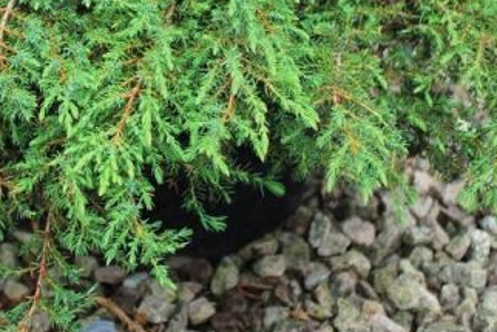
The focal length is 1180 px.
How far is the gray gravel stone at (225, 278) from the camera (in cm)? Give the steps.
Edge pixels: (232, 259), (215, 295)
True span ~ 2.5 cm
Span in pixels = sqrt((232 - 215)**2 + (295 - 259)**2) = 40 px
Distance = focal length * true span / span in pixels = 1180 * 2.5 / 40 = 73.8 cm
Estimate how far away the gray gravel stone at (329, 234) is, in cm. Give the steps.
Edge pixels: (314, 215), (345, 251)
True span ~ 3.1 cm
Span in pixels = sqrt((345 - 314)**2 + (251 - 215)**2) = 48 px
Distance = focal length * true span / span in pixels = 1180 * 3.1 / 48 = 76.2 cm
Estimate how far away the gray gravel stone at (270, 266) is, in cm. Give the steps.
Edge pixels: (253, 266), (287, 266)
True span ~ 2.1 cm
Span in pixels = 287 - 253 = 34 px
Distance = focal length * true span / span in pixels = 1180 * 2.1 / 34 = 72.9 cm
